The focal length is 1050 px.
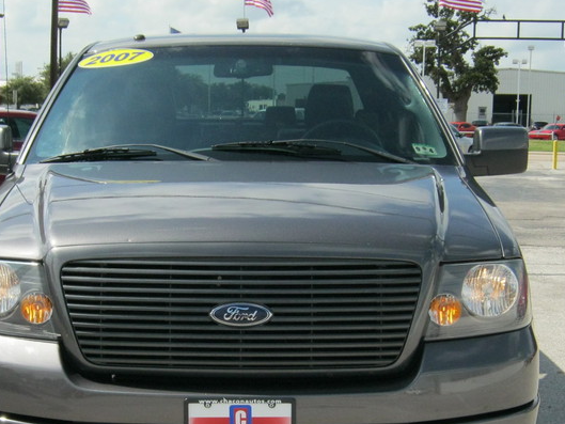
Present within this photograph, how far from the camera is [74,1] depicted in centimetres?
2881

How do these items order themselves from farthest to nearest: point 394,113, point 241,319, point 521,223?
point 521,223 → point 394,113 → point 241,319

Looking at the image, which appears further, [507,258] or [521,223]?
[521,223]

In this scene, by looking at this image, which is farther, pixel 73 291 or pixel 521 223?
pixel 521 223

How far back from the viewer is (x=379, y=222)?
324 centimetres

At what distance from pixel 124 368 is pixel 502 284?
3.93 ft

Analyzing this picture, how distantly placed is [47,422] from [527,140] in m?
3.19

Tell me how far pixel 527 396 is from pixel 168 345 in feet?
3.62

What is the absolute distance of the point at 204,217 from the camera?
3205 millimetres

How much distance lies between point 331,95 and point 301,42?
47 centimetres

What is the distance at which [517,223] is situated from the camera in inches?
607

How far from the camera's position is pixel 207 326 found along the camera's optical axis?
3.03 metres

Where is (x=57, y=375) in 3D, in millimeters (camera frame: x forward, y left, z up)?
(2966, 650, -471)

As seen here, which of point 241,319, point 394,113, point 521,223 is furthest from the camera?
point 521,223

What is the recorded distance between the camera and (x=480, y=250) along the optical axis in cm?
329

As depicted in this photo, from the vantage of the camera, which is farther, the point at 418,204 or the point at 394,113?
the point at 394,113

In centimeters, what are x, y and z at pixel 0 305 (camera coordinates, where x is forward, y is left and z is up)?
(313, 86, -28)

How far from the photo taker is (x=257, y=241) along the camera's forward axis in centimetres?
308

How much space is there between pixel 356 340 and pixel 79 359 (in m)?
0.82

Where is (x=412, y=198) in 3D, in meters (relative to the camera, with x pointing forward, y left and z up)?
(3.54, -0.43, 0.05)

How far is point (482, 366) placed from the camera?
3107 millimetres

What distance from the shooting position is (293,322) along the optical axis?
3.06 m

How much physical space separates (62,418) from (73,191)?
0.90 metres
